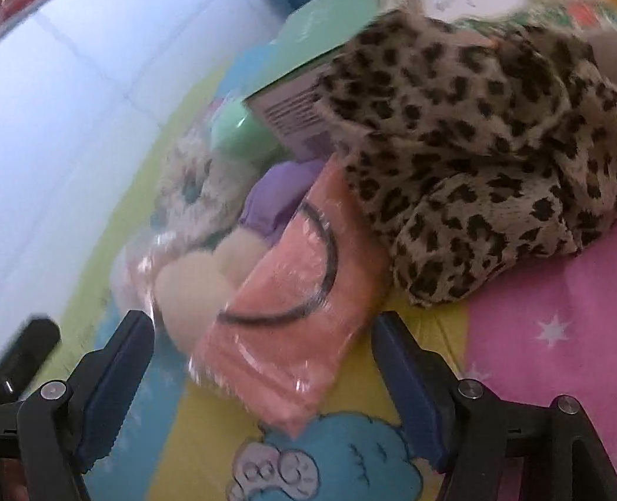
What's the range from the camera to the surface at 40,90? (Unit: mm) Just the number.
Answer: 307
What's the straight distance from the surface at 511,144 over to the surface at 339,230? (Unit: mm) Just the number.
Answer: 61
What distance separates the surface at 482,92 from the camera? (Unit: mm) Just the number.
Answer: 72
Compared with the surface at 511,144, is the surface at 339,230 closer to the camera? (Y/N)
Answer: N
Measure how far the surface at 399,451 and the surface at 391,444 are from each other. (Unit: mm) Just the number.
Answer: 4
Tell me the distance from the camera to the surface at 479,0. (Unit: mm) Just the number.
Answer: 96
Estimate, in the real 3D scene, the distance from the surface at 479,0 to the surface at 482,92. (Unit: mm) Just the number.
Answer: 60
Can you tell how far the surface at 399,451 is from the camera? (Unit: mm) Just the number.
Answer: 100
